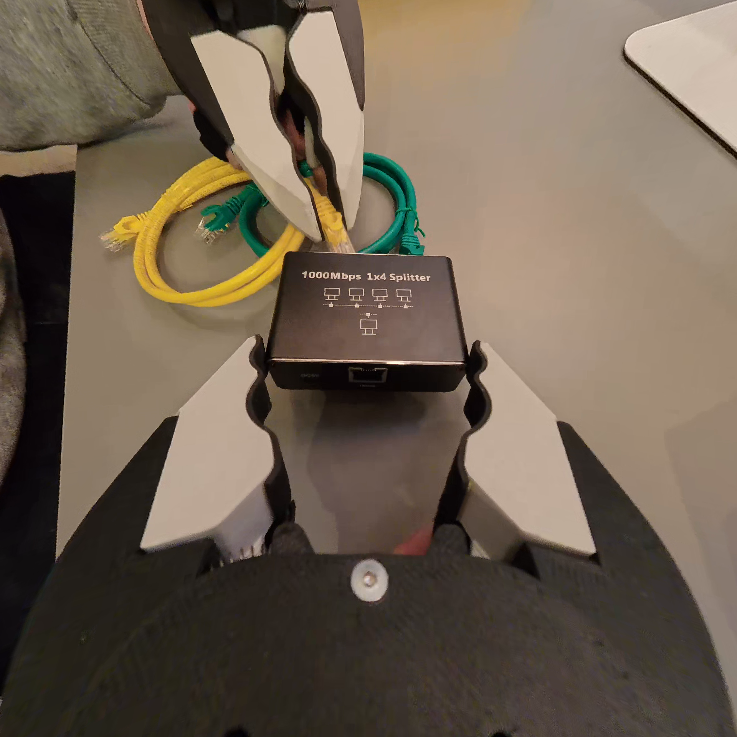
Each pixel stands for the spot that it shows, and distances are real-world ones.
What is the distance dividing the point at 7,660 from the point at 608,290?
38.7 cm

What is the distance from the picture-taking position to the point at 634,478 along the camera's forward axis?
0.138m

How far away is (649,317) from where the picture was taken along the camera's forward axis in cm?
16.5

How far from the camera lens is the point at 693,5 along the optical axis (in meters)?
0.260

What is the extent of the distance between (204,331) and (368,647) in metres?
0.190

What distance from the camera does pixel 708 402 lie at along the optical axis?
5.75 inches

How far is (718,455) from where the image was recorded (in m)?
0.138

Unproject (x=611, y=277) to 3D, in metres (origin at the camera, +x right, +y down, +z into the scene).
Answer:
(0.138, -0.052, 0.176)

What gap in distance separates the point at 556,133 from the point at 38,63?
13.72 inches

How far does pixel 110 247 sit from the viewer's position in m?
0.220

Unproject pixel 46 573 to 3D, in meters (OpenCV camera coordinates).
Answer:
(-0.185, 0.118, 0.178)

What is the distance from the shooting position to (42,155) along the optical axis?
0.297 m

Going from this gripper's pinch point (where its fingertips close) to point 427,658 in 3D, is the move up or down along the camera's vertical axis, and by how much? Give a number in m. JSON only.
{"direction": "down", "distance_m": 0.054}

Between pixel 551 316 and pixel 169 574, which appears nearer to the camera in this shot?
pixel 169 574

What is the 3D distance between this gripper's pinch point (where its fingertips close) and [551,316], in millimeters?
103

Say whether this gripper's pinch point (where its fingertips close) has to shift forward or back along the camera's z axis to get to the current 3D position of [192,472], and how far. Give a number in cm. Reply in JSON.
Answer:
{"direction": "back", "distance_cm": 8.1}

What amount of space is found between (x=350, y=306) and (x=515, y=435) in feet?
0.275

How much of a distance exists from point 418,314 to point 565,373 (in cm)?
8.7

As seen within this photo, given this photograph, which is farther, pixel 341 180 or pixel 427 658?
pixel 341 180

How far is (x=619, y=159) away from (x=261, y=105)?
0.228 meters

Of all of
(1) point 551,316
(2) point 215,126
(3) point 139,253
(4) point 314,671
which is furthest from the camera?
(3) point 139,253

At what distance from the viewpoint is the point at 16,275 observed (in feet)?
0.753

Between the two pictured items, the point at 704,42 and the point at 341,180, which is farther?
the point at 704,42

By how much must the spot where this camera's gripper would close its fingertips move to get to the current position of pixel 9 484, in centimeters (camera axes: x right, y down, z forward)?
(-21.3, 8.4, 3.1)

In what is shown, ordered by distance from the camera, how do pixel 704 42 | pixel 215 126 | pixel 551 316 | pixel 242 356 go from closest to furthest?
pixel 242 356
pixel 215 126
pixel 551 316
pixel 704 42

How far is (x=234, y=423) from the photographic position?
0.278ft

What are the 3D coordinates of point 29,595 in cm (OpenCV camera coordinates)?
(-19.0, 12.7, 17.4)
